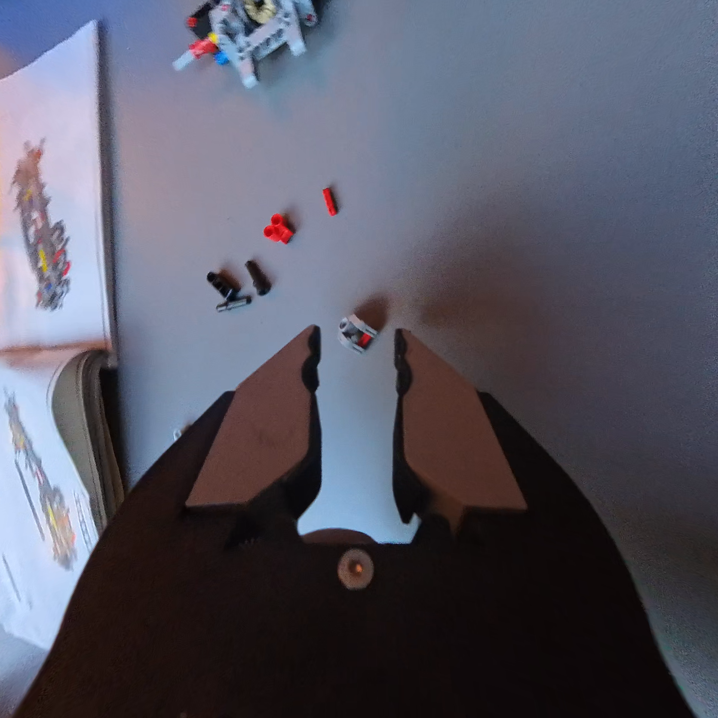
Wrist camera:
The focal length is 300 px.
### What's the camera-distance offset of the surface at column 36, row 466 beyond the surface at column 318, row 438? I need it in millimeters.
166 mm

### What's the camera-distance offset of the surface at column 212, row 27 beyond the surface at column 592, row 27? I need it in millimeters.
42 mm

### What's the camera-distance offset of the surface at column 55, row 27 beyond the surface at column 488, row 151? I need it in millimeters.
112 mm

